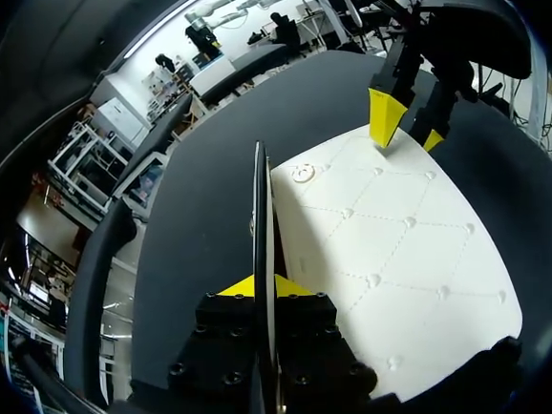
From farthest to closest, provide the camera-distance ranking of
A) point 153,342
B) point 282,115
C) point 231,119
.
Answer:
point 231,119 → point 282,115 → point 153,342

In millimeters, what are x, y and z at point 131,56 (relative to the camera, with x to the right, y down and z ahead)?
(-3831, -4086, 3210)

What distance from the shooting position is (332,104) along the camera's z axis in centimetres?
31.6

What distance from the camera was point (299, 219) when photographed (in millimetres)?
141

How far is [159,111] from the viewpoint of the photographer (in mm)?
4263

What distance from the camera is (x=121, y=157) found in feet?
10.842

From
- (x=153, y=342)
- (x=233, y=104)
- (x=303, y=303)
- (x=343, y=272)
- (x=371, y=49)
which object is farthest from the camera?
(x=371, y=49)

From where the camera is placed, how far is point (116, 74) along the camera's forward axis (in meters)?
3.376

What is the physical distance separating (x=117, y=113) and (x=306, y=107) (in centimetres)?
545.7

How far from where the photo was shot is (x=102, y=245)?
2.204 feet

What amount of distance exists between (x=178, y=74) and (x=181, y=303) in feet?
17.390

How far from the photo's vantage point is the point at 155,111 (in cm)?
425.4

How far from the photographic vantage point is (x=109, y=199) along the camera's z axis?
261.2 cm

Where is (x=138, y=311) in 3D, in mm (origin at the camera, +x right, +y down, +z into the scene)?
(-250, 194, 270)

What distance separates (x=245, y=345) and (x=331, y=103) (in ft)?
1.213

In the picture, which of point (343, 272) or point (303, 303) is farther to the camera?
point (343, 272)

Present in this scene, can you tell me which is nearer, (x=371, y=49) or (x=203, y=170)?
(x=203, y=170)

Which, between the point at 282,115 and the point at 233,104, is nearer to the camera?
the point at 282,115

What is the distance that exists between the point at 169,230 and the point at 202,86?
132.5 cm

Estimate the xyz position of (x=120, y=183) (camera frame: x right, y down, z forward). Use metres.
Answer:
(-1.256, -0.189, 1.282)

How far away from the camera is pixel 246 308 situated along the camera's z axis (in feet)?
0.254

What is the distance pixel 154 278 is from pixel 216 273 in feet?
0.529

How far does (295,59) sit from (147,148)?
396.5cm
